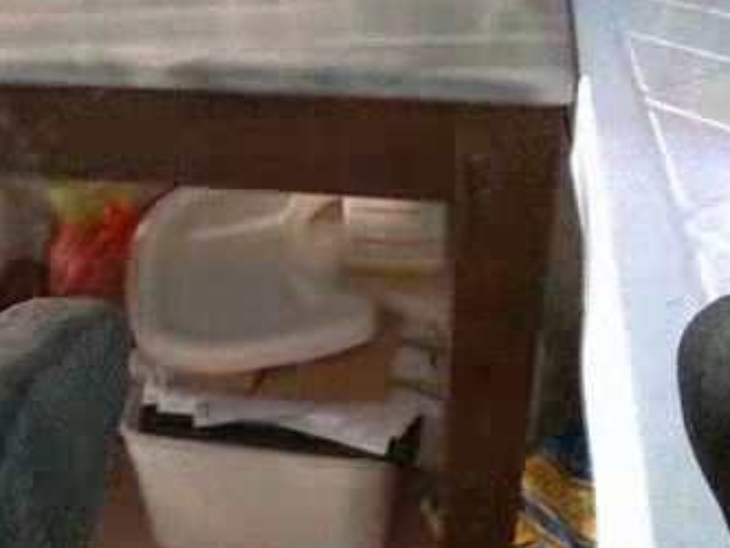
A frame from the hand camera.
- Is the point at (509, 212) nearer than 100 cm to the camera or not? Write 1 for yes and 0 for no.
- 1
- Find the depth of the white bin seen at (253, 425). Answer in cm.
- approx. 99.4 cm
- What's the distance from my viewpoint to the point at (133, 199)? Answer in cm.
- approx. 126.9 cm
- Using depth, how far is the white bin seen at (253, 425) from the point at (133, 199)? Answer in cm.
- approx. 43.9 cm
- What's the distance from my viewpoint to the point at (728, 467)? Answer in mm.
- approx. 91 mm
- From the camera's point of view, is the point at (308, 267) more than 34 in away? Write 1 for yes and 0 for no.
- 1
